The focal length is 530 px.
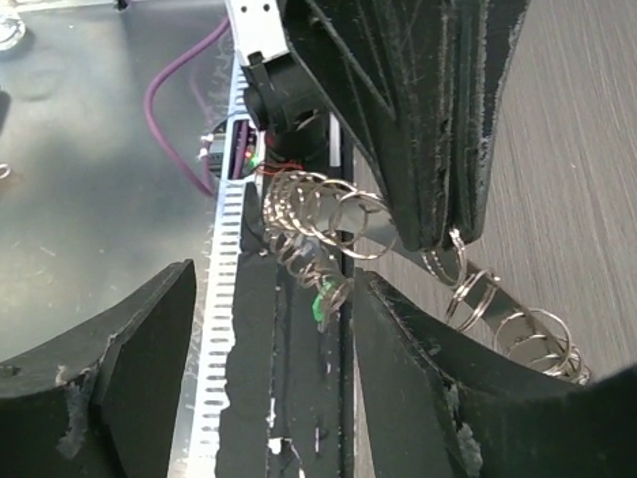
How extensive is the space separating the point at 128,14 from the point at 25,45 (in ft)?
0.48

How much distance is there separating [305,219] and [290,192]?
0.042ft

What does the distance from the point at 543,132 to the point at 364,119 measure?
0.46 meters

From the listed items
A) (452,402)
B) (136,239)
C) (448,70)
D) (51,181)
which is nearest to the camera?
(452,402)

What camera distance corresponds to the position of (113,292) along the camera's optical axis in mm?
518

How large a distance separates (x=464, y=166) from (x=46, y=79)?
2.209ft

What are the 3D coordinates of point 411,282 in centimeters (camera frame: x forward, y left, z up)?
(50.1, -8.5, -4.0)

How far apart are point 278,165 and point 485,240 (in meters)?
0.22

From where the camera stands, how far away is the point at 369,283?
12.9 cm

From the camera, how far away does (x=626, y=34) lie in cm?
59.9

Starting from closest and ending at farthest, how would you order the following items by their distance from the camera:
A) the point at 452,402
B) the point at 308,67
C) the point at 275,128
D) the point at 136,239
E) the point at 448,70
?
the point at 452,402 < the point at 448,70 < the point at 308,67 < the point at 275,128 < the point at 136,239

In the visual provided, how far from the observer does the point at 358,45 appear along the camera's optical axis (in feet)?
0.44

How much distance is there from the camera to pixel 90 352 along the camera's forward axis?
3.27 inches

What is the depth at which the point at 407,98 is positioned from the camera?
0.12m

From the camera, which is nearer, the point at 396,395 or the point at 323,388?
the point at 396,395

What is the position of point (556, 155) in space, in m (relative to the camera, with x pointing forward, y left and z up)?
(0.543, -0.236, 0.083)

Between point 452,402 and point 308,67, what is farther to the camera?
point 308,67

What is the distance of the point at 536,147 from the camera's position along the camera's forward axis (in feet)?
1.80

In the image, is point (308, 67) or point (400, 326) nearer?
point (400, 326)

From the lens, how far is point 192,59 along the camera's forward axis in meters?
0.64

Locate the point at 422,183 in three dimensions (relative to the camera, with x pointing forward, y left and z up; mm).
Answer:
(132, -25, 14)

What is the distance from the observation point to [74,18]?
0.70 m

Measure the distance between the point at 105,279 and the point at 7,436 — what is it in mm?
511
